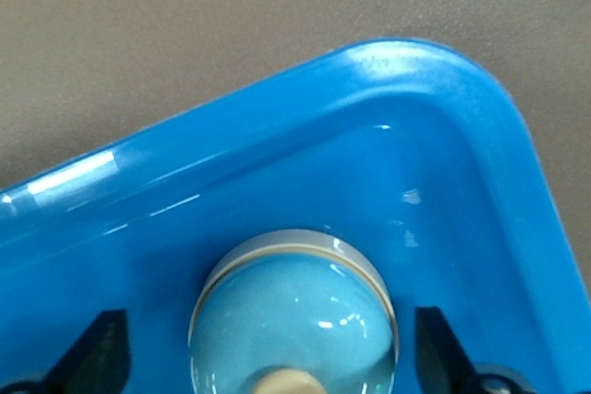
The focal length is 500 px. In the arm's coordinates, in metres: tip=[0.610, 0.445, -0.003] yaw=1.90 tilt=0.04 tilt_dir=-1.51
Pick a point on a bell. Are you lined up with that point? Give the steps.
Bell: pixel (292, 339)
Going straight down, the gripper lands at: (271, 317)
Gap right in the image ≈ 0.010 m
Gap up in the image ≈ 0.013 m (measured in the arm's xy plane; from this camera angle, the point appears below the landing spot)
Image right, in the arm's axes = (cos(yaw), sin(yaw)) = (cos(1.90), sin(1.90)) = (-0.323, 0.946)
Image up, in the arm's axes = (-sin(yaw), cos(yaw)) = (-0.946, -0.323)
Move = gap right × image right + gap up × image up = 0.010 × (-0.323, 0.946) + 0.013 × (-0.946, -0.323) = (-0.016, 0.005) m
Target = tip + move = (0.610, 0.445) + (-0.016, 0.005) = (0.594, 0.450) m
Distance to move = √((-0.016)² + 0.005²) = 0.017 m
Lined up (within 0.02 m)? 0.017 < 0.02, so yes
